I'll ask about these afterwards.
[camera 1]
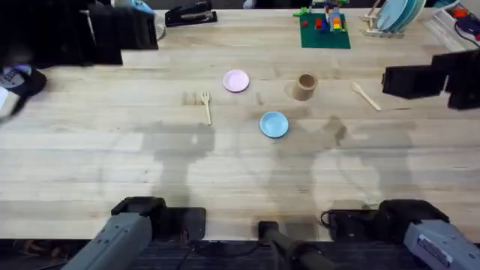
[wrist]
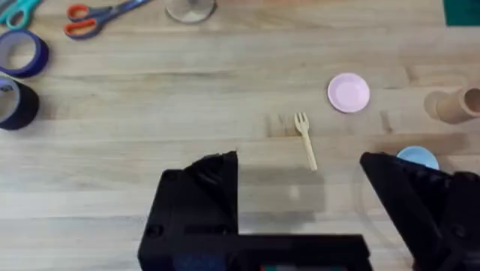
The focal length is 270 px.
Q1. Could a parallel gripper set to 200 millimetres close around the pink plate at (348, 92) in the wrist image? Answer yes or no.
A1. yes

